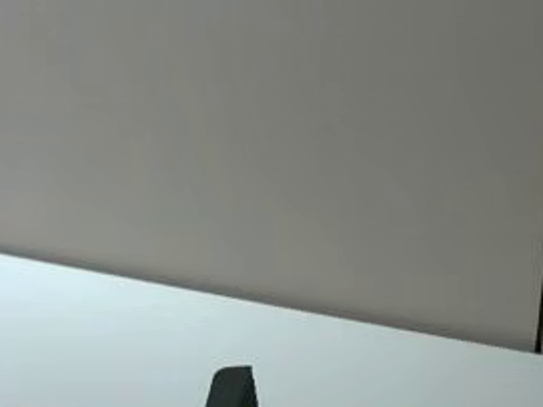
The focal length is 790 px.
In camera coordinates, the point at (145, 397) has a depth of 54.4 cm.
Comparing the point at (337, 13) with the point at (175, 225), the object at greater depth is the point at (175, 225).
Comparing the point at (13, 225) and the point at (169, 99), the more distant object is the point at (13, 225).
distance from the point at (249, 245) to the point at (267, 245) is roughly 1.6 cm
The point at (267, 245) sits 62.4 cm from the camera.
In this image, the depth of the point at (249, 245) is roughly 63.2 cm.
Straight-line distance, the point at (13, 225) to the point at (169, 99): 21.1 cm.
